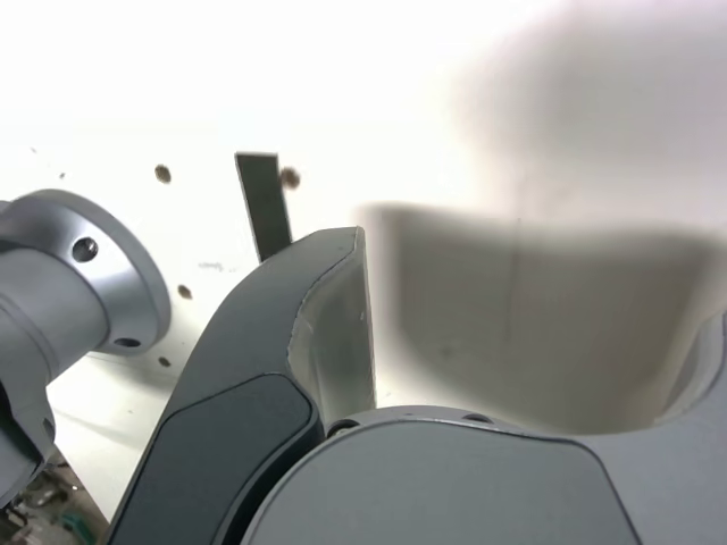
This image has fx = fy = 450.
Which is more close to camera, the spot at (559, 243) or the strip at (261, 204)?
spot at (559, 243)
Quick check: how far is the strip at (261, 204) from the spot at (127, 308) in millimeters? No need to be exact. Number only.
103
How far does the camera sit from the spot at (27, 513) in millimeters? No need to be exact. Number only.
2509
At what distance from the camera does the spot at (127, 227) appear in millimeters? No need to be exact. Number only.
224
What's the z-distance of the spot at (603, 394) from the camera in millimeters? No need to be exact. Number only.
182
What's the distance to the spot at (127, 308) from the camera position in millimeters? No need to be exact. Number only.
232
